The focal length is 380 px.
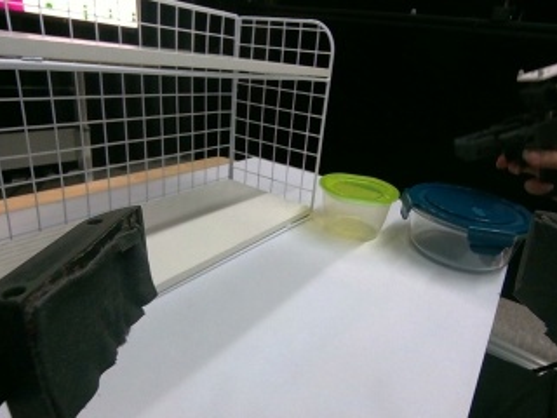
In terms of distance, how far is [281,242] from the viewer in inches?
17.81

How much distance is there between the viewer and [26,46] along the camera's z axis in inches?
7.97

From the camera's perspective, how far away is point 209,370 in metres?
0.263

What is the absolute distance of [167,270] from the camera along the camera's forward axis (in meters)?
0.349

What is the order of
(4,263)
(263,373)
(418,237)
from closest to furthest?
(263,373) < (4,263) < (418,237)

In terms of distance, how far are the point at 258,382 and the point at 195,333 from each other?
0.067m

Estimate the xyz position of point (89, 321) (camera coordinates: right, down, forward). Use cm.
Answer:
(-3.4, 2.0, 6.9)

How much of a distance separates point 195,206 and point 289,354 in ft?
0.863

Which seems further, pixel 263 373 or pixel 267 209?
pixel 267 209

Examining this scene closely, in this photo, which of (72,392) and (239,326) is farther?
(239,326)

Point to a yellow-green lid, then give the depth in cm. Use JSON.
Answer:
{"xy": [355, 202], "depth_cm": 44.0}

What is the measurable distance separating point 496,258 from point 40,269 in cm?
47.0

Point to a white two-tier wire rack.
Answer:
(190,96)

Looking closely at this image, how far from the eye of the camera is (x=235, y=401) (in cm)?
24.2

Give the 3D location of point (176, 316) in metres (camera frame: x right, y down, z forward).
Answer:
(-0.083, 0.088, 0.312)

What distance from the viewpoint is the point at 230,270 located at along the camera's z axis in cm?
38.5

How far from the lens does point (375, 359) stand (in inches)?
11.24

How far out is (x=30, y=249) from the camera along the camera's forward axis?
1.171 ft

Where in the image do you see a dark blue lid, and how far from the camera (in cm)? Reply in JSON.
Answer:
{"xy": [462, 218], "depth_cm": 40.6}

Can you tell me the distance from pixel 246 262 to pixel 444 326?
203 millimetres
